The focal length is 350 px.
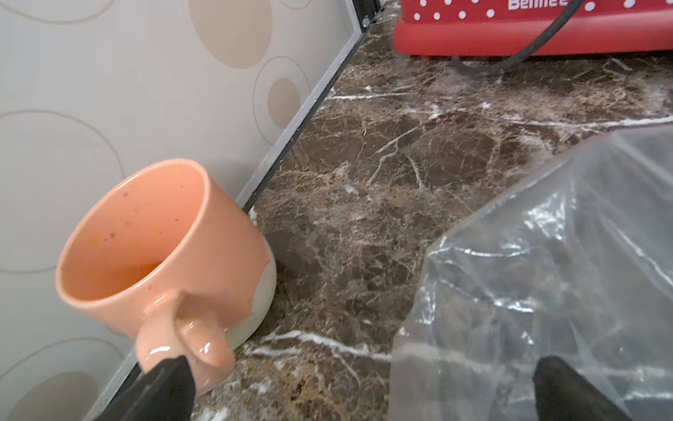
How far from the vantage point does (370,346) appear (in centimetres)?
21.0

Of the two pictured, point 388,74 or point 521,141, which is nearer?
point 521,141

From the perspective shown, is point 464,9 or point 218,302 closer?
point 218,302

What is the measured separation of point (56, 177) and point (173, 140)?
0.090m

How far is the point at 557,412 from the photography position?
85mm

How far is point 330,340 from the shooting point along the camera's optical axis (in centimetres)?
22.2

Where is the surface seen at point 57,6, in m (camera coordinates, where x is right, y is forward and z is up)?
(-0.188, 0.239, 0.130)

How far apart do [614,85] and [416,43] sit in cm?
16.9

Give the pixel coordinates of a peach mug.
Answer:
[167, 256]

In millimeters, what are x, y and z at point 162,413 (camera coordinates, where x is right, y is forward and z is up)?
(-40, 90, -44)

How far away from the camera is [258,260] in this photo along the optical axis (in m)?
0.224

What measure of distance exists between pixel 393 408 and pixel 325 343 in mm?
54

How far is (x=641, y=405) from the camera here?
151mm

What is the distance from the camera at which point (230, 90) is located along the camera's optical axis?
365 mm

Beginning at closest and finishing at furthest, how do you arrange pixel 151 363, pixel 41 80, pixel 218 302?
pixel 151 363, pixel 218 302, pixel 41 80

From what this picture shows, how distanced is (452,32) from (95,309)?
1.042ft

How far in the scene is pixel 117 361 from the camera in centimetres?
32.3

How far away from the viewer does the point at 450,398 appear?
0.180 metres
